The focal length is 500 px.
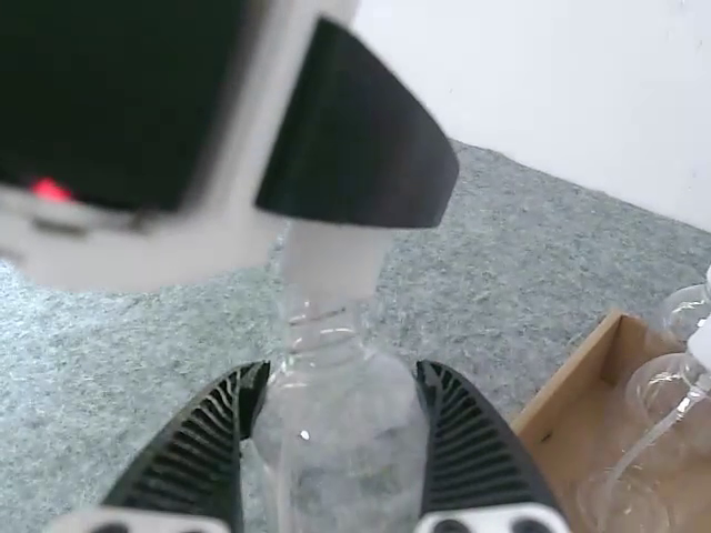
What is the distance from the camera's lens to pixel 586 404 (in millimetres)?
312

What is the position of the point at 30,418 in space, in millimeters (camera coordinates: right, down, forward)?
(-188, 84, 281)

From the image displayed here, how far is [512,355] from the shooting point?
1.136ft

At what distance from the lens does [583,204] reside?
1.617ft

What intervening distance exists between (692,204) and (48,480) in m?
0.531

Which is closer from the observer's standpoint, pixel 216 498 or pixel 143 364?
pixel 216 498

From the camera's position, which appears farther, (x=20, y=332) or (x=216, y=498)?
(x=20, y=332)

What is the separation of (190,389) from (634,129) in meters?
0.431

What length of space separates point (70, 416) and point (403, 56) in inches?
19.14

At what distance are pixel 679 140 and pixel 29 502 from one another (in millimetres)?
532

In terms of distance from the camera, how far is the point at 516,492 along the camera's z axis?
0.270 feet

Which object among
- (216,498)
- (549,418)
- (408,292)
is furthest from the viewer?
(408,292)

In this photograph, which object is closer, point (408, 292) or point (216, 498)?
point (216, 498)

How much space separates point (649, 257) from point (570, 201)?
0.304ft

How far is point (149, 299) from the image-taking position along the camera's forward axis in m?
0.363

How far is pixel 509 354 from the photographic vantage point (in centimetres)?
34.7

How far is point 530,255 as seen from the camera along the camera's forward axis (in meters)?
0.436

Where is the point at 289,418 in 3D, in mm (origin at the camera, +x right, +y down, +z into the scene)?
(-17, 33, 110)

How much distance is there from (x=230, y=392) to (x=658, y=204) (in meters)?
0.490

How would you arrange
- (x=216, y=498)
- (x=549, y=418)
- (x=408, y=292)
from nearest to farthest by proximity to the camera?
(x=216, y=498) → (x=549, y=418) → (x=408, y=292)

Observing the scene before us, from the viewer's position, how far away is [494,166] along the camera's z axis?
54.8 centimetres

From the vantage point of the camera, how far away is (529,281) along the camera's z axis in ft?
1.343

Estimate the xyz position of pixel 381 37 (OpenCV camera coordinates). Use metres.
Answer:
(0.018, -0.267, 0.582)
